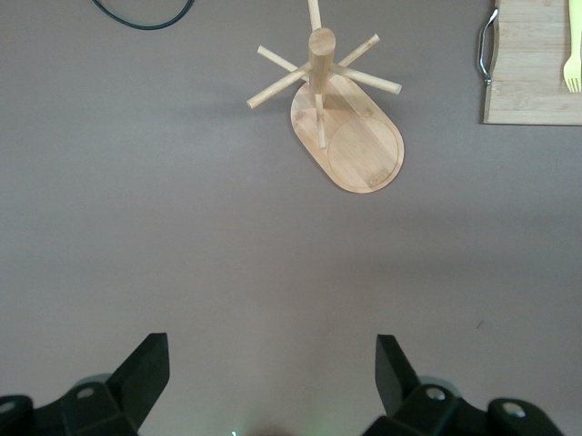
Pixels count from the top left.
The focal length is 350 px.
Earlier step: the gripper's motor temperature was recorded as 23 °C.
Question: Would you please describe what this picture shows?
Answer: A grey surface is seen from above, with a pegged stand on an oval base near the top, a board with a metal handle and a fork on it at the upper right, part of a dark cable at the upper left, and two black gripper fingers at the bottom.

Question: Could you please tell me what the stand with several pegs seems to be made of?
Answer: It seems to be made of light-coloured wood.

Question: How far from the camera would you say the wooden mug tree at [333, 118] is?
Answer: 591 mm

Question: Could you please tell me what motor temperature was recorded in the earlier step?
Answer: The recorded motor temperature was 23 °C.

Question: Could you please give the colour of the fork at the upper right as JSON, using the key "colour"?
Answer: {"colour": "pale yellow"}

